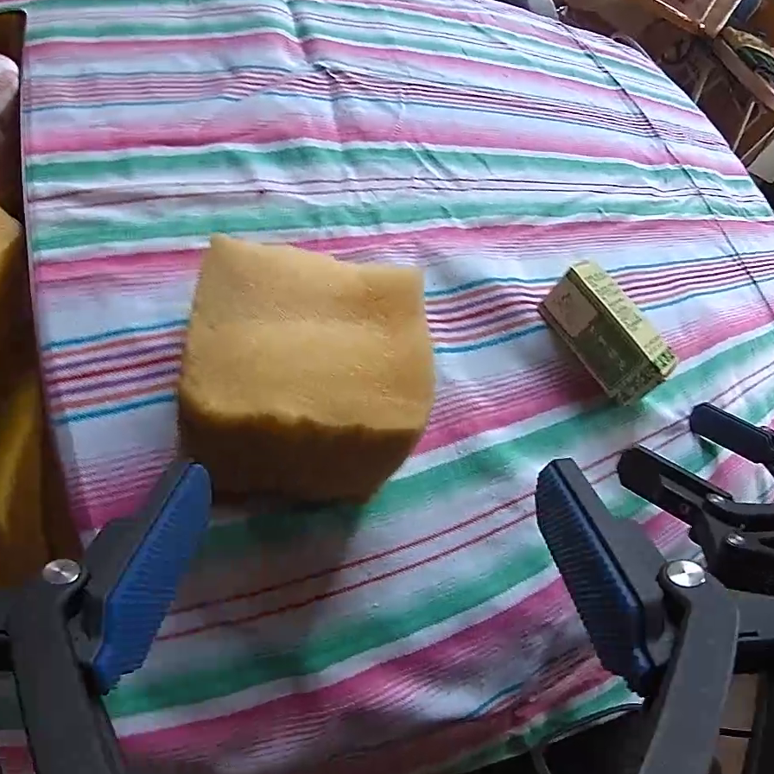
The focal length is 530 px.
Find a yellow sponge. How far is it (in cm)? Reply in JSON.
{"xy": [306, 371], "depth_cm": 15.0}
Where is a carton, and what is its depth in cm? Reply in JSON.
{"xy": [607, 333], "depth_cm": 23.1}
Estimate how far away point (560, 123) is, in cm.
38.6
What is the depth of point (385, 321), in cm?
16.6
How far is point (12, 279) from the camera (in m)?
0.133
